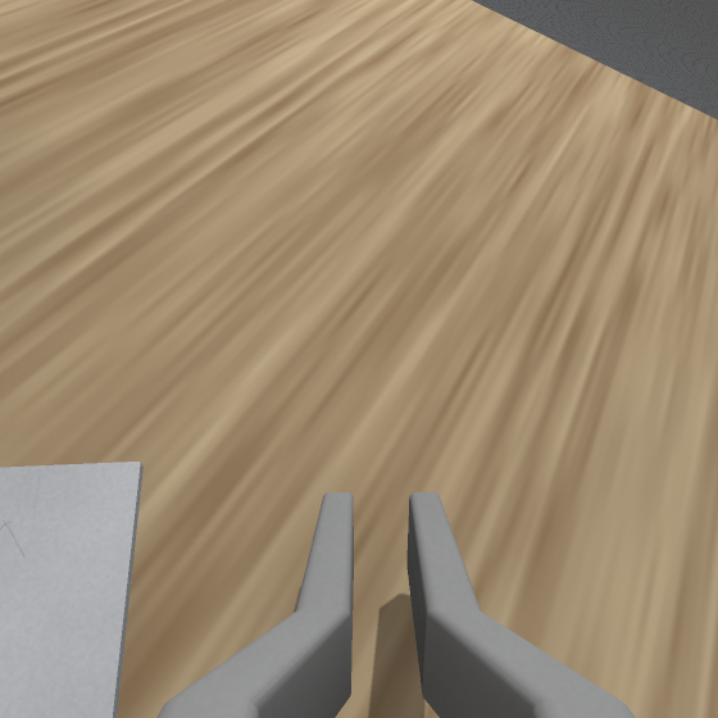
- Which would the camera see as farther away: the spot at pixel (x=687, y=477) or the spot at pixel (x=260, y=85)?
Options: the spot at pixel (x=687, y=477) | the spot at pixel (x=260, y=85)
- the spot at pixel (x=260, y=85)
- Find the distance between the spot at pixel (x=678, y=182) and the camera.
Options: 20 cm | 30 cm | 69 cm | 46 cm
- 20 cm
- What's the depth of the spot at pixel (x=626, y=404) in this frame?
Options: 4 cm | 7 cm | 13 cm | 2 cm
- 13 cm
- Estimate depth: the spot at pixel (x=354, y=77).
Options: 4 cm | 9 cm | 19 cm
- 19 cm
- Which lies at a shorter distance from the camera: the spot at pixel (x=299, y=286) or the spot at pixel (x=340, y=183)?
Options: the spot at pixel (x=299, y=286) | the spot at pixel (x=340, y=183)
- the spot at pixel (x=299, y=286)
